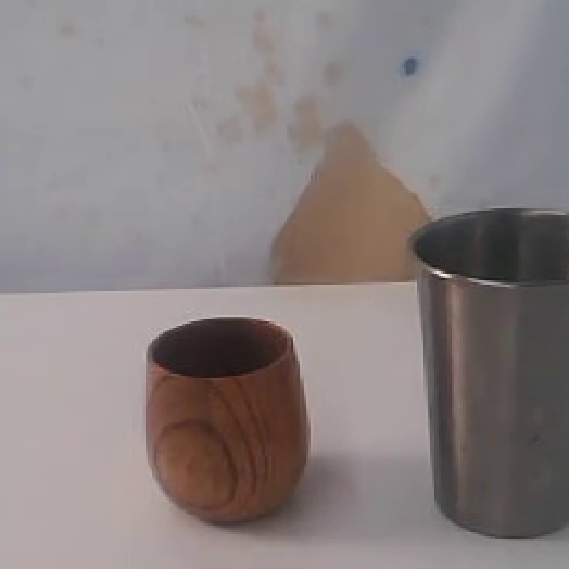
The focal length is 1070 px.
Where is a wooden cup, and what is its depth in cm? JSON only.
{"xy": [226, 418], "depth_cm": 44.3}
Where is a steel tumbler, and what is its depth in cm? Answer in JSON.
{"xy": [524, 372], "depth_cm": 40.8}
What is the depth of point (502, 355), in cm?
40.7
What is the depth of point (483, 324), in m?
0.403
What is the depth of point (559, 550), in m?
0.453
